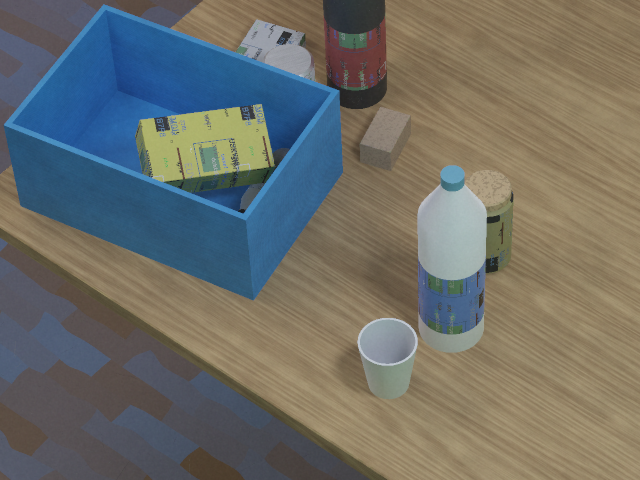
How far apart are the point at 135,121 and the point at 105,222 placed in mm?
230

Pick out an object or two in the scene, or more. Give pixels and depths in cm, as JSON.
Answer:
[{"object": "box", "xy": [385, 138], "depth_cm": 333.4}]

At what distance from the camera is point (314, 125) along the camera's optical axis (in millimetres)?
3182

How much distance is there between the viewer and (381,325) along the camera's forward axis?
307.2 cm

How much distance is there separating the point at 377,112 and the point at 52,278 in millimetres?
976

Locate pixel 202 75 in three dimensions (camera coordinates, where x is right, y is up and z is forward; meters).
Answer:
(-0.167, 0.233, 3.336)

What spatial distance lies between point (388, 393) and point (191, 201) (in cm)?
36.3

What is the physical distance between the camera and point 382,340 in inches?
121.67

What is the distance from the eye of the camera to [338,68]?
337.4 centimetres

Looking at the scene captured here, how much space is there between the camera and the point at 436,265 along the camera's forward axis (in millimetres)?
3005

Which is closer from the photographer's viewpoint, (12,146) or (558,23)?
(12,146)

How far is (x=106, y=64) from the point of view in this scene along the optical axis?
3.402 m

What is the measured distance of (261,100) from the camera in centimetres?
331.0

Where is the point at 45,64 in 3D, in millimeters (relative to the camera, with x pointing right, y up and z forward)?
(-522, 333, 4467)

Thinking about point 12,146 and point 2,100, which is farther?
point 2,100

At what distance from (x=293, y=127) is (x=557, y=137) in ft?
1.259

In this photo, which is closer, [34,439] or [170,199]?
[170,199]

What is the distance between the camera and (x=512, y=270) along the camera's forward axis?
322.5cm
